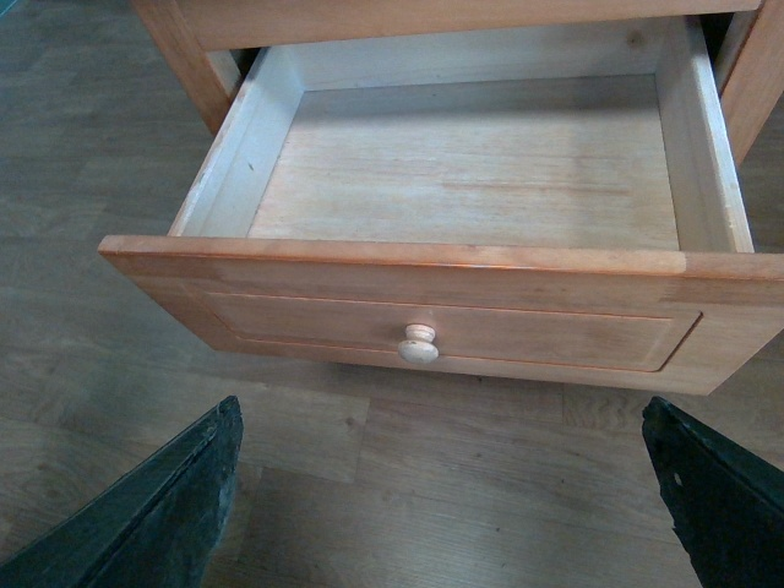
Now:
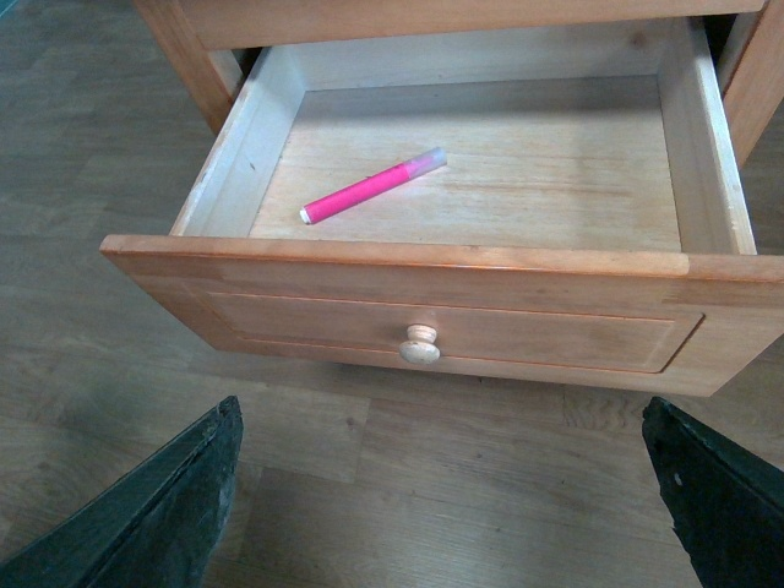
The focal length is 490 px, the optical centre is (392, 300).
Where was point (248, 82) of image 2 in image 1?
[246, 83]
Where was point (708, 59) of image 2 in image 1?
[705, 58]
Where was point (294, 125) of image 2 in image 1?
[292, 125]
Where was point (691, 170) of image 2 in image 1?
[689, 169]
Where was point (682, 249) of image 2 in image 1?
[680, 247]
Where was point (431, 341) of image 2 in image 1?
[430, 340]
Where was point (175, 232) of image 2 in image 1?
[174, 232]
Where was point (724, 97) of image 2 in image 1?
[721, 95]
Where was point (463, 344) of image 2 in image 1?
[462, 344]
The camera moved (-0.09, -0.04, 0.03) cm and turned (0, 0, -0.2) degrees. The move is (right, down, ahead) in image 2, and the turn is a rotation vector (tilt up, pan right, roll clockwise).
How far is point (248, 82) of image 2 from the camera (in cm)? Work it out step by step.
In image 1: (246, 83)
Lens distortion: small
With the camera's turn undone = (246, 83) rotated by (0, 0, 0.2) degrees = (247, 82)
Parallax in x = 247 - 248 = -1 px, too small to triangulate
Depth: about 40.9 cm
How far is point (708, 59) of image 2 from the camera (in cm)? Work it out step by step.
In image 1: (705, 58)
Lens distortion: small
With the camera's turn undone = (705, 58) rotated by (0, 0, 0.2) degrees = (706, 59)
Parallax in x = 706 - 708 = -2 px, too small to triangulate
Depth: about 32.6 cm
